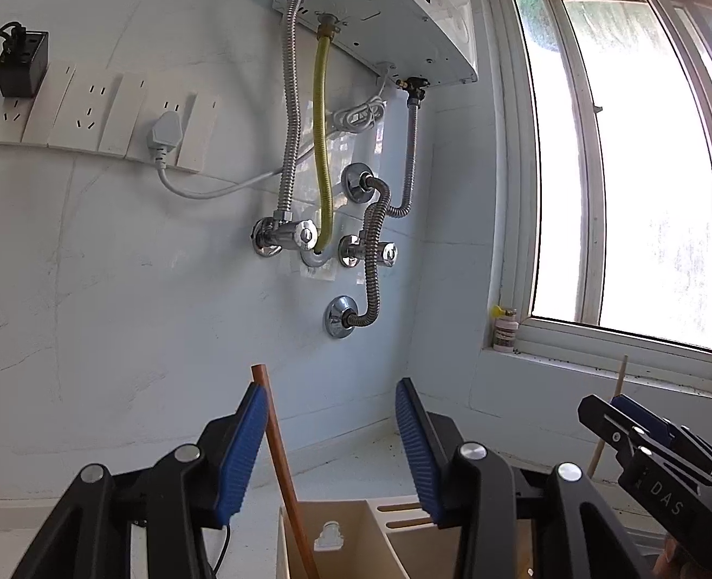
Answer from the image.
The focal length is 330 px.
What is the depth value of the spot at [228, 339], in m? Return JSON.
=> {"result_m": 0.365}
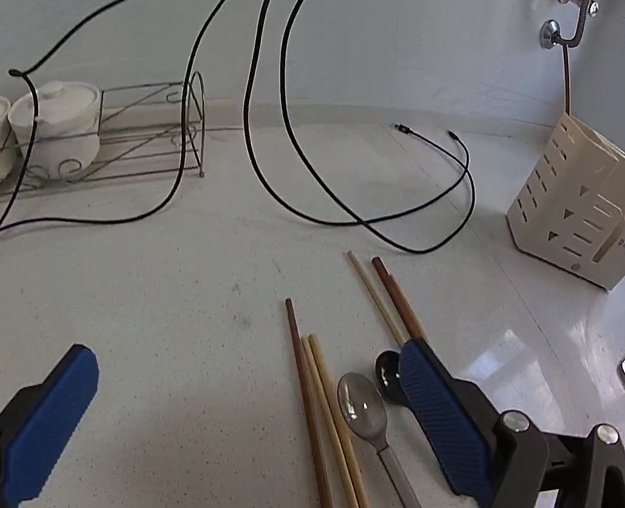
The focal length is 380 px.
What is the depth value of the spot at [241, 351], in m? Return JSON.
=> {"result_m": 0.260}
